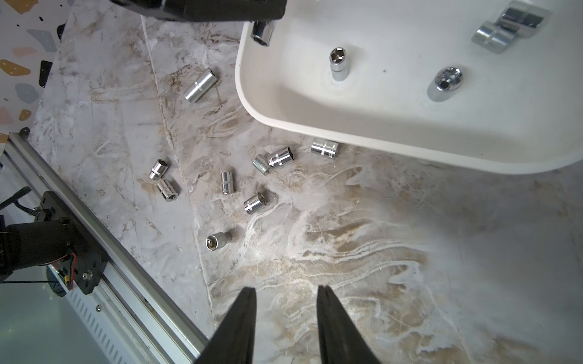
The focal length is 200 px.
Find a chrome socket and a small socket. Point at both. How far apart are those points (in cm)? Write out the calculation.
Chrome socket: at (205, 81), depth ≈ 25.9 cm
Small socket: at (161, 166), depth ≈ 27.8 cm
Gap in the image plane ≈ 12.0 cm
Depth gap = 27.8 − 25.9 = 1.9 cm
Straight-line distance = √(gap in the image plane² + depth gap²) = √(12.0² + 1.9²) = 12.1 cm
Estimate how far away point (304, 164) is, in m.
0.224
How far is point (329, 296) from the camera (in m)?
0.085
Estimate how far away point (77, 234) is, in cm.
33.7
